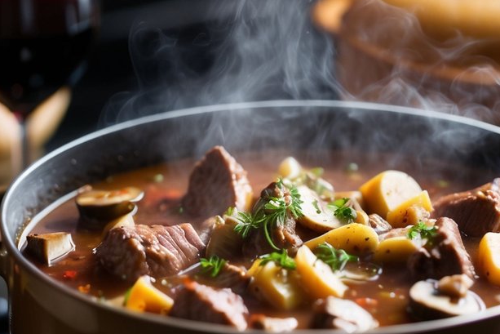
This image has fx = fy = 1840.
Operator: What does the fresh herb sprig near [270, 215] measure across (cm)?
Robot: That'd be about 2.2 cm.
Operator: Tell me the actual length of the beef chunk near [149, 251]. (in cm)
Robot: About 4.6 cm, I think.
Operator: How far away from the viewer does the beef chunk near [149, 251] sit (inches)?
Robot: 31.1 in.
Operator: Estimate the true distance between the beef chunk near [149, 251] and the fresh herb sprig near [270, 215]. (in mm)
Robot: Estimated: 55 mm.
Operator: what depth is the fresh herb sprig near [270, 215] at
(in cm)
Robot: Estimated at 80.2 cm.
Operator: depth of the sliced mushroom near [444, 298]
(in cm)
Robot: Close to 74.0 cm.
